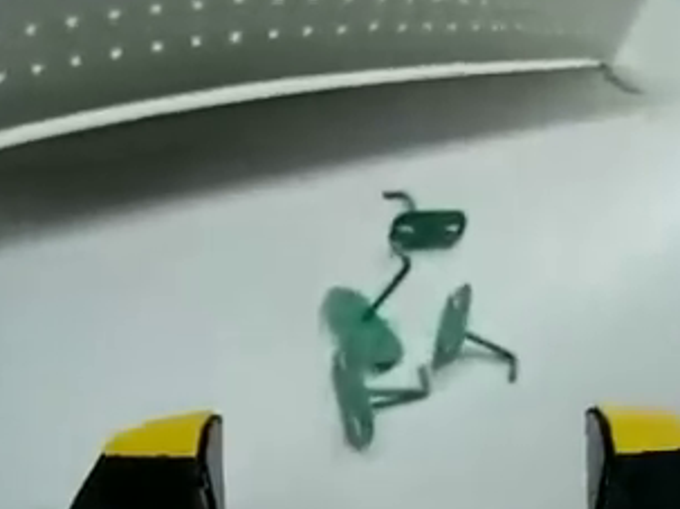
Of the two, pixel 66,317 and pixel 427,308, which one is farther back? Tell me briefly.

Pixel 427,308 is the more distant one.

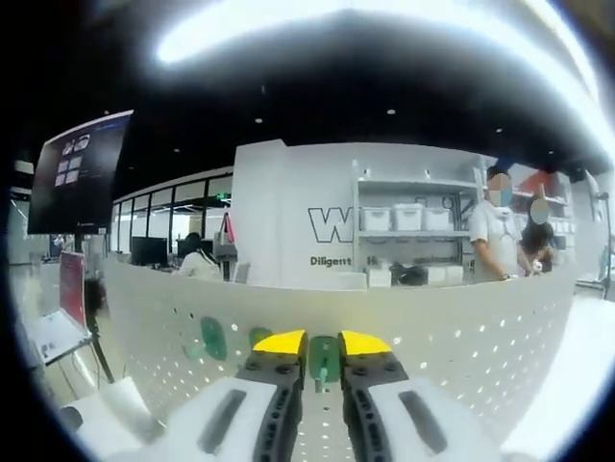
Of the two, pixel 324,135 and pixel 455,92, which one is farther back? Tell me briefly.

Pixel 324,135 is the more distant one.

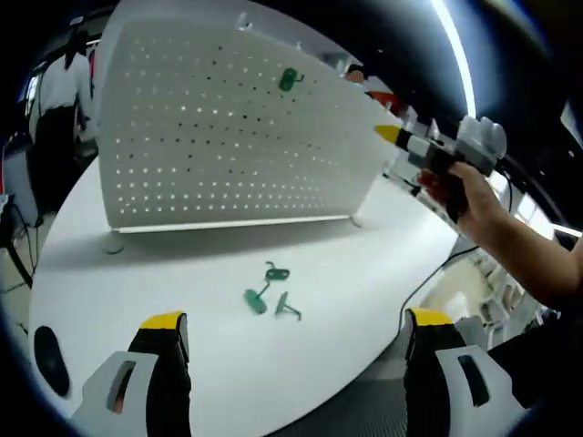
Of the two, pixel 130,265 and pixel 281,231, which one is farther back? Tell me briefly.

Pixel 281,231 is the more distant one.

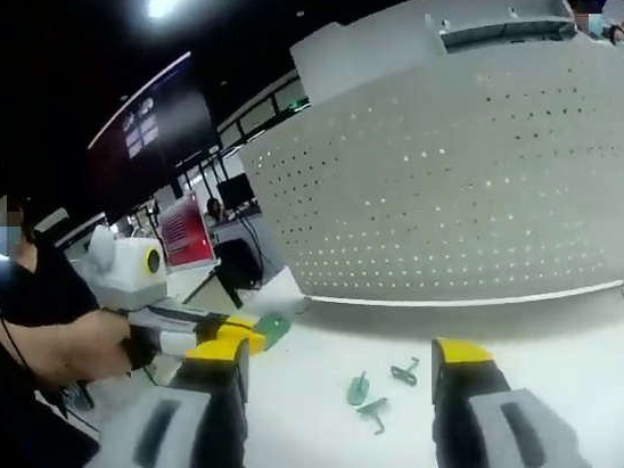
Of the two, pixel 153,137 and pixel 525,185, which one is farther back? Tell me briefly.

Pixel 153,137 is the more distant one.

